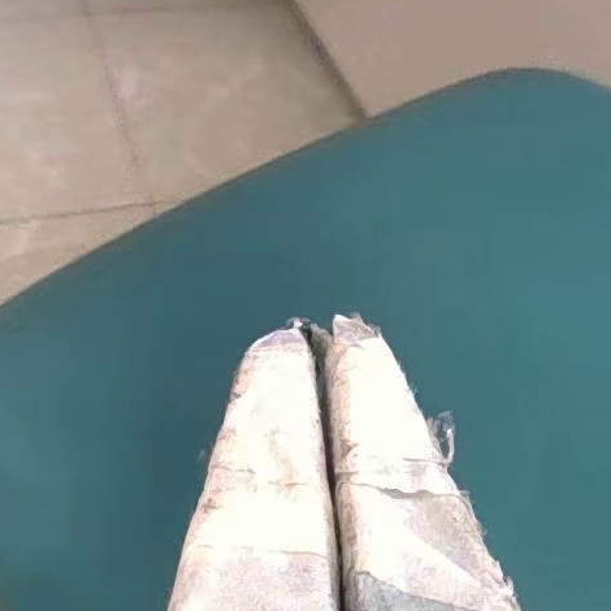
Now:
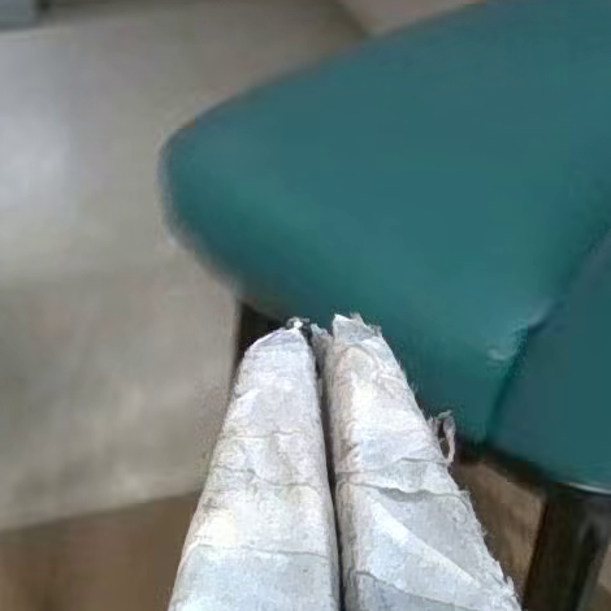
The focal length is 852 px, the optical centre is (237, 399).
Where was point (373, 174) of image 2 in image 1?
hidden
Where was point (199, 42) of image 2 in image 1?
out of view
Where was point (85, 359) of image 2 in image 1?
out of view
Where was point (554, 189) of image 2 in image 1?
out of view
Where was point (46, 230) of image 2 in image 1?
out of view
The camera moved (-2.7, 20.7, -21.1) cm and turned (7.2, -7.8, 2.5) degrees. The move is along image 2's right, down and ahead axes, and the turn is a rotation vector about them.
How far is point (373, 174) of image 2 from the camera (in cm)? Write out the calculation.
Match in image 1: hidden, so can't triangulate
Depth by eye: about 48.2 cm
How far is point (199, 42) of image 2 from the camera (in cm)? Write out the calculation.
Match in image 1: out of view, so can't triangulate
Depth by eye: about 214.1 cm
